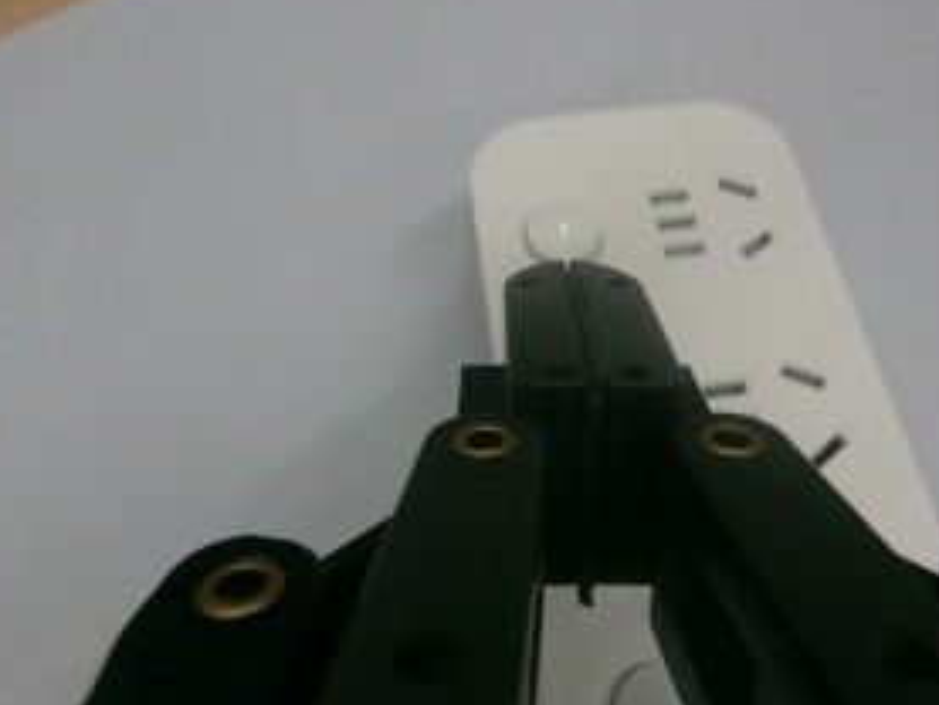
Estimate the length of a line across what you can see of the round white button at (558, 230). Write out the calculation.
Actual span ≈ 1.5 cm
Edges: (523, 230), (601, 230)
Span in pixels = 601 − 523 = 78 px
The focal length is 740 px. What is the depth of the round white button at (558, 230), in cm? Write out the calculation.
Depth = focal length × actual span / span in pixels = 740 × 1.5 / 78 = 14.2 cm
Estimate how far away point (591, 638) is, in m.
0.11
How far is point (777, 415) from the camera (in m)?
0.13
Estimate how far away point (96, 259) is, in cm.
17.9
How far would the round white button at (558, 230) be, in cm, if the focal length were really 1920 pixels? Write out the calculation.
Depth = focal length × actual span / span in pixels = 1920 × 1.5 / 78 = 36.9 cm
